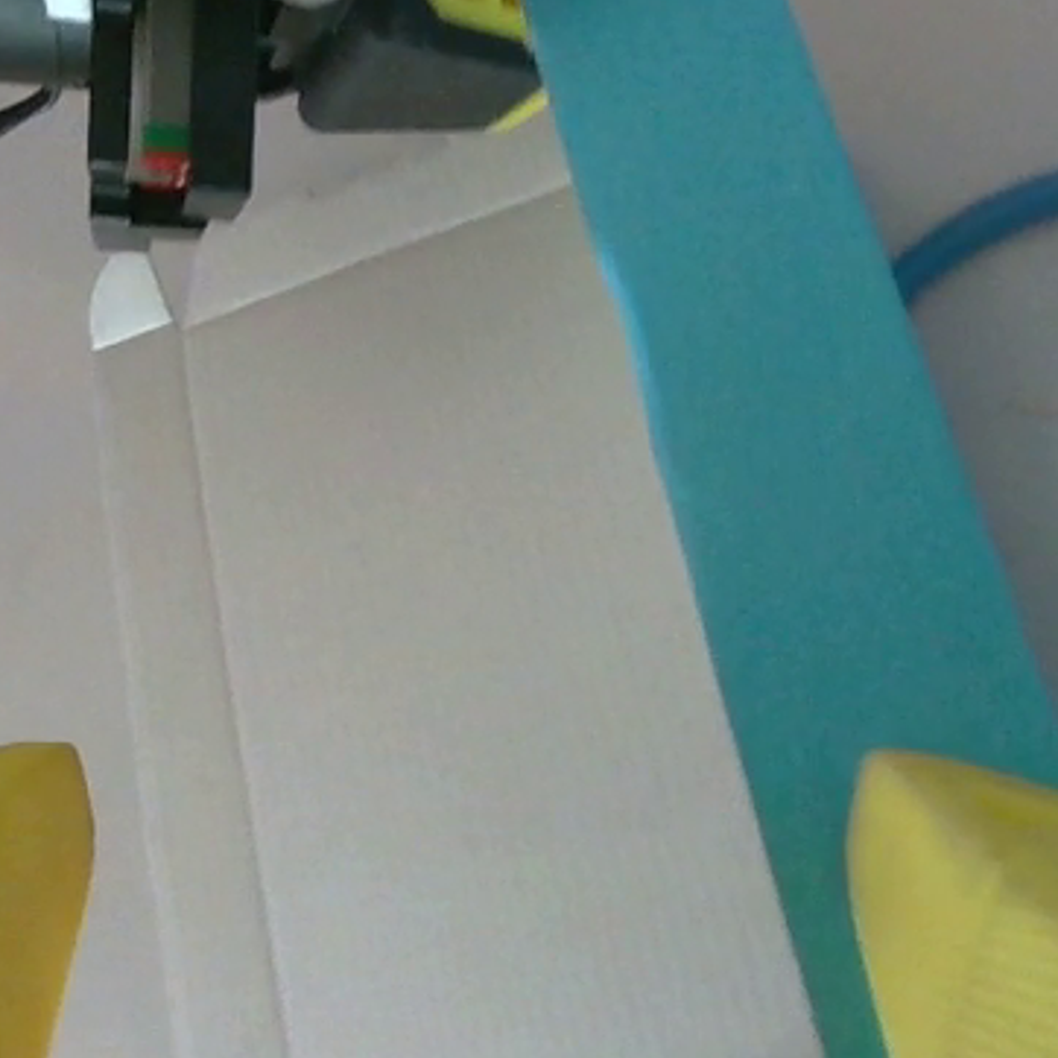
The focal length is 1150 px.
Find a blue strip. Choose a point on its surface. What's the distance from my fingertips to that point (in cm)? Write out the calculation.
Where the fingertips would meet: at (472, 802), depth: about 9.4 cm
Blue strip: at (854, 603), depth: about 10.3 cm
Ahead = object depth - fingertip depth = 10.3 - 9.4 = 0.9 cm
Right of the fingertips: about 3.5 cm
Down from the fingertips: about -1.5 cm
Total distance = sqrt(ahead^2 + right^2 + down^2) = sqrt(0.9^2 + 3.5^2 + (-1.5)^2) = 3.9 cm
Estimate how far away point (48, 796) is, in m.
0.087
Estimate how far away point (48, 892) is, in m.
0.086
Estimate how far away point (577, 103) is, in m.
0.123
